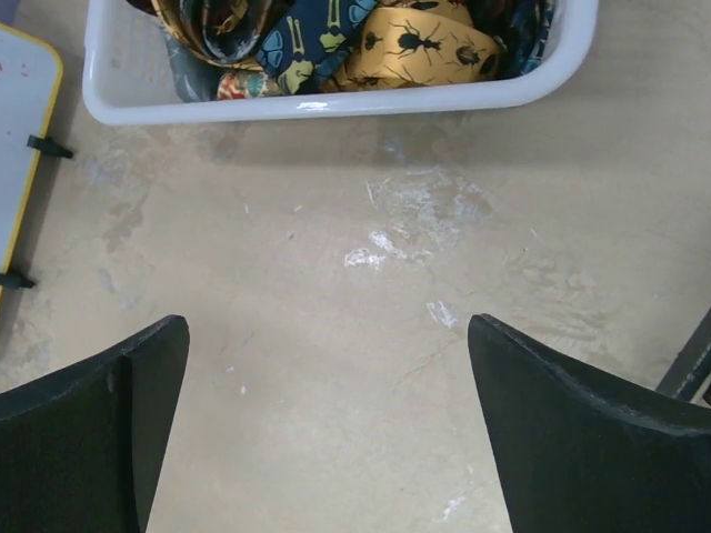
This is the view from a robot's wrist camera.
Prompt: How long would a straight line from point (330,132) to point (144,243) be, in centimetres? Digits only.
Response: 21.3

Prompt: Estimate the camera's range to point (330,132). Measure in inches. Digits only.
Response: 15.6

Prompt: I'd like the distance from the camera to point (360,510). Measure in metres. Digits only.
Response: 0.359

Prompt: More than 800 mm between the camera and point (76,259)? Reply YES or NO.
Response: NO

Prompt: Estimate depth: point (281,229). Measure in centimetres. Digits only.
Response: 40.4

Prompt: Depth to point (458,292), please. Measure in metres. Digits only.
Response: 0.347

